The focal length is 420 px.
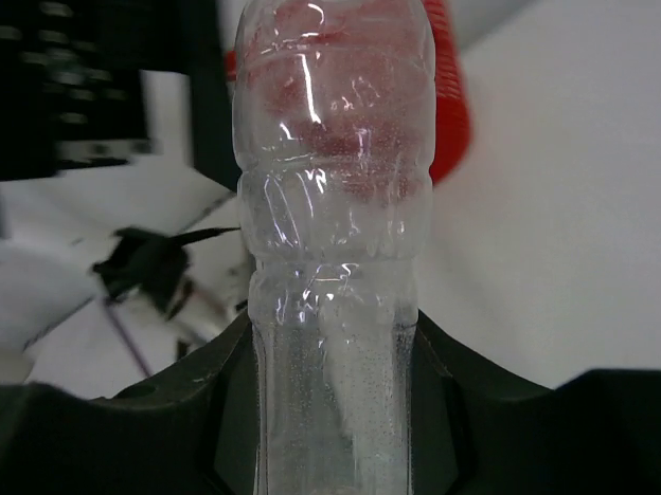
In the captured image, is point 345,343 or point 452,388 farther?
point 345,343

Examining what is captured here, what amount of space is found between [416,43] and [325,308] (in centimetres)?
8.4

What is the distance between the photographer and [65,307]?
895mm

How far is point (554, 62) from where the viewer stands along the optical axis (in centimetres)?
52.8

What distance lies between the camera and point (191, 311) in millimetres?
464

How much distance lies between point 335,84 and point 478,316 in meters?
0.291

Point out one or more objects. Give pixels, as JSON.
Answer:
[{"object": "clear bottle", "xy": [334, 257]}]

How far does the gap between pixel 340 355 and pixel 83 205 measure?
2.612 ft

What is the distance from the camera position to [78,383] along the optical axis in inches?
26.23

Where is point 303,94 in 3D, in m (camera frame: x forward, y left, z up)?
(0.116, 0.008, 0.043)

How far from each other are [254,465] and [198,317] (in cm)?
38.2

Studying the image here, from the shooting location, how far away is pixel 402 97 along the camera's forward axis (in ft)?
0.395

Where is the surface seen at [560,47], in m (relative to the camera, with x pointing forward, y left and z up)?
(0.543, -0.307, 0.267)

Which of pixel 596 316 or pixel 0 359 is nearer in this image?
pixel 596 316

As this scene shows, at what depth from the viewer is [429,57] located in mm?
129

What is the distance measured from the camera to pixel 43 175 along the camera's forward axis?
0.643 feet

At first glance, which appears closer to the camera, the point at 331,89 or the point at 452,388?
the point at 452,388

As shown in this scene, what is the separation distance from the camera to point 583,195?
0.376m
